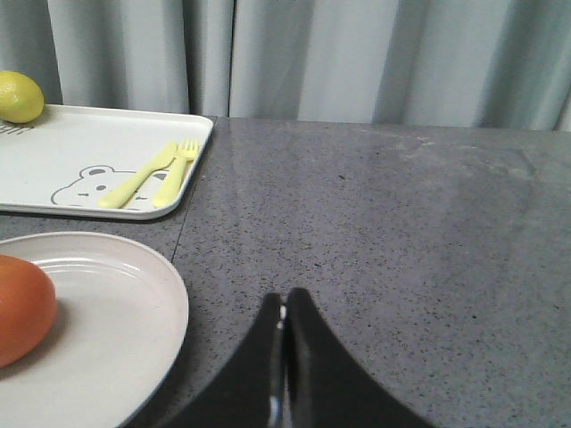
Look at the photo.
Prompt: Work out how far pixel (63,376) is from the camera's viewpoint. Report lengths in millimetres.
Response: Seen from the camera, pixel (63,376) lies at a depth of 269 mm.

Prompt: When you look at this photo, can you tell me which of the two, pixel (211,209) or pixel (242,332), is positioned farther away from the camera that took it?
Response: Between pixel (211,209) and pixel (242,332), the object deeper in the scene is pixel (211,209).

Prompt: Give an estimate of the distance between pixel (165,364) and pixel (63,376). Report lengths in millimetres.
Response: Taking depth into account, pixel (165,364) and pixel (63,376) are 67 mm apart.

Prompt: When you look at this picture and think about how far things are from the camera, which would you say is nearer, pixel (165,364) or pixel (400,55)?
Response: Of pixel (165,364) and pixel (400,55), the one in front from the camera's view is pixel (165,364).

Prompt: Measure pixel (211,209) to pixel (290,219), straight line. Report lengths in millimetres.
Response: Pixel (211,209) and pixel (290,219) sit about 81 mm from each other.

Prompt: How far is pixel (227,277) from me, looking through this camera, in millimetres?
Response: Pixel (227,277) lies at roughly 359 mm from the camera.

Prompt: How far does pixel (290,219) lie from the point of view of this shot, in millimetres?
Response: The distance between the lens and pixel (290,219) is 438 mm.

